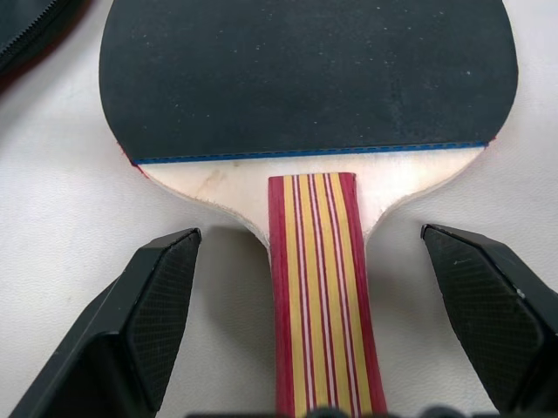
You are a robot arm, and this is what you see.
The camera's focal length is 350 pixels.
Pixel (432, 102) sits 10.8 cm from the camera.
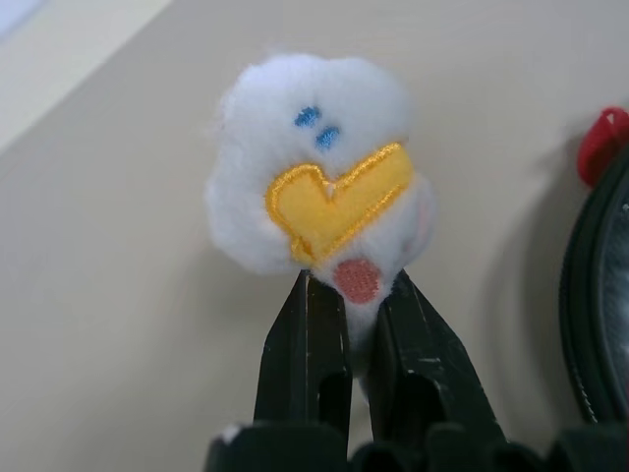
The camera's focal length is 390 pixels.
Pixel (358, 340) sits 7.5 cm from the camera.
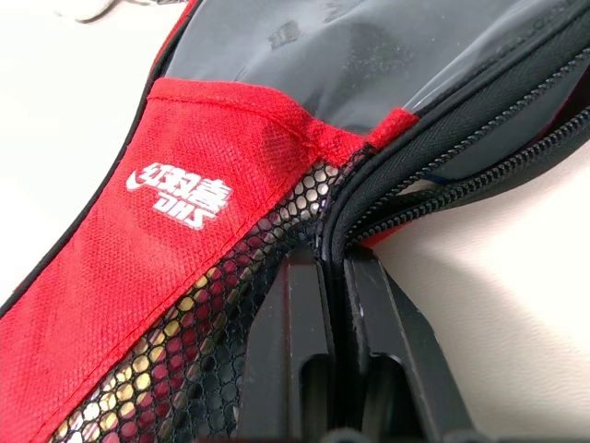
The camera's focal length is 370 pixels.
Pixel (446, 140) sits 7.6 cm from the camera.
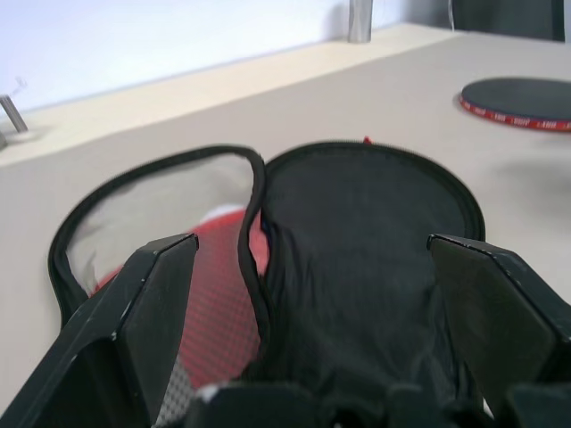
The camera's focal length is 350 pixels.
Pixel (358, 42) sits 74.8 cm from the camera.
